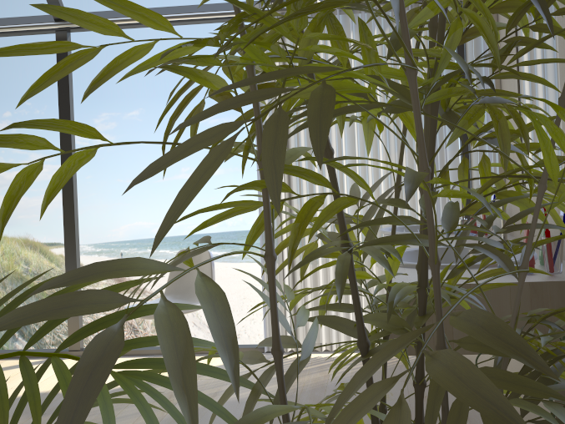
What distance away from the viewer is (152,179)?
48.5 ft

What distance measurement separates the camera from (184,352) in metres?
0.50

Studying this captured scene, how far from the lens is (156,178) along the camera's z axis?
48.5 ft

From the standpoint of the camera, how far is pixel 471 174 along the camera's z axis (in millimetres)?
4337

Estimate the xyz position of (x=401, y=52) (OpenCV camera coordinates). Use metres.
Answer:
(0.12, -0.17, 0.76)

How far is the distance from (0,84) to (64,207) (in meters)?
10.1

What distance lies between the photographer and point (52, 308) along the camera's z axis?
0.51 m

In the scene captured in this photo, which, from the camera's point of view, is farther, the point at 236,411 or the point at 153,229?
the point at 153,229

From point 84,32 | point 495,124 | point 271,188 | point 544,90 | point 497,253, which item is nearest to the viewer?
point 271,188

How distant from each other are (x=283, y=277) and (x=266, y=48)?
3813mm

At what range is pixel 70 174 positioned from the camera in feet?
2.43

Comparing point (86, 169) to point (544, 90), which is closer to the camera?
point (544, 90)

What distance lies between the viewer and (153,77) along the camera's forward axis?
14.7 m

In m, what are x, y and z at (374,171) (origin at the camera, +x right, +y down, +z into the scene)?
(0.54, -0.24, 4.35)

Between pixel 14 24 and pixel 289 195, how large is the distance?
6.74 ft

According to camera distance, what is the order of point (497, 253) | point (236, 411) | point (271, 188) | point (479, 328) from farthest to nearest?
point (236, 411) → point (497, 253) → point (479, 328) → point (271, 188)

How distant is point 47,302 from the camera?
1.70 feet

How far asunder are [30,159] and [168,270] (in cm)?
1431

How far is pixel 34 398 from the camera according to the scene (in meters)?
0.70

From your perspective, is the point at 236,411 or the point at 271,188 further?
the point at 236,411

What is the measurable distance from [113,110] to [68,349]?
10.4 metres

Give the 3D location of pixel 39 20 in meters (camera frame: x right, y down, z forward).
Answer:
(-1.53, -1.21, 4.65)
